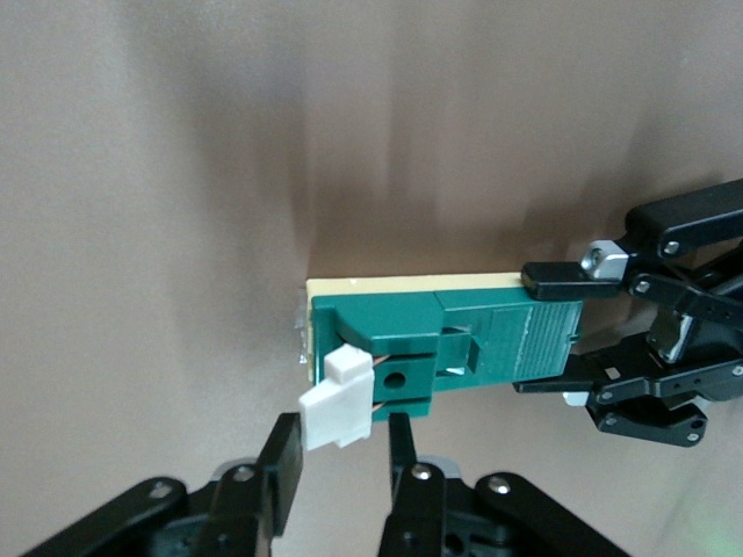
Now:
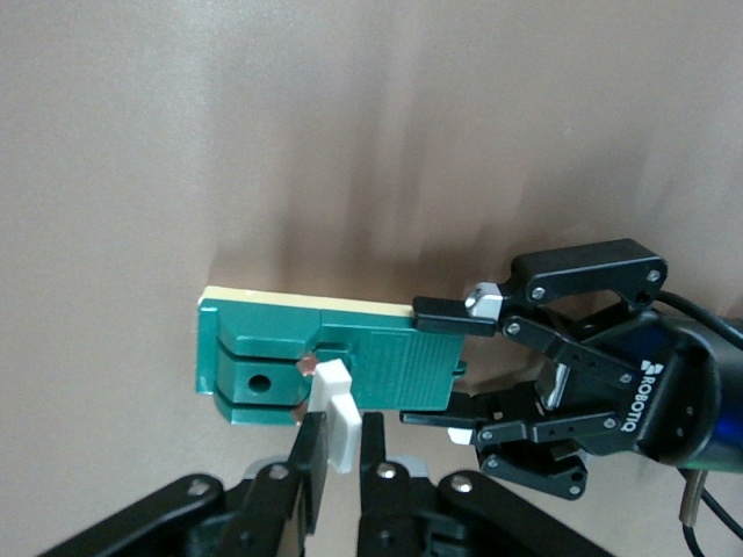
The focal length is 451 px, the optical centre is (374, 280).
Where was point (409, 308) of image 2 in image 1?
[519, 275]
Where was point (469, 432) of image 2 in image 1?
[585, 394]
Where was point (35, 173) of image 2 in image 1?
[114, 184]
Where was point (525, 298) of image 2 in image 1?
[655, 254]
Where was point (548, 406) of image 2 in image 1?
[669, 359]
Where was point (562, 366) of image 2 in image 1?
[688, 317]
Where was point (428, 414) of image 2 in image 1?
[545, 382]
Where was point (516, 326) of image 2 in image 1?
[645, 284]
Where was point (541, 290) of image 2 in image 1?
[675, 244]
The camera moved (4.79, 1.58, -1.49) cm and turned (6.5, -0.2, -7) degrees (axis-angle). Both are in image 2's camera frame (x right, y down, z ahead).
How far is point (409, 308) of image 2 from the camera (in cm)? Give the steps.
In image 1: (519, 275)
Lens distortion: small
With the camera's turn undone = (519, 275) rotated by (-6.5, 0.2, 7) degrees = (518, 344)
Parallax in x = 518 - 409 = 109 px
Pixels from centre = 518 - 374 = 144 px
Depth = (focal length · move right - pixels from centre · move ahead) / parallax = (451 · 4.79 - 144 · (-1.49)) / 109 = (2160.29 - (-214.56)) / 109 = 2374.85 / 109 = 21.8 cm
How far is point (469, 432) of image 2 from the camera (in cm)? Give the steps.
In image 1: (585, 394)
Lens distortion: small
With the camera's turn undone = (585, 394) rotated by (-6.5, 0.2, 7) degrees = (576, 477)
Parallax in x = 576 - 469 = 107 px
Pixels from centre = 576 - 374 = 202 px
Depth = (focal length · move right - pixels from centre · move ahead) / parallax = (451 · 4.79 - 202 · (-1.49)) / 107 = (2160.29 - (-300.98)) / 107 = 2461.27 / 107 = 23.0 cm
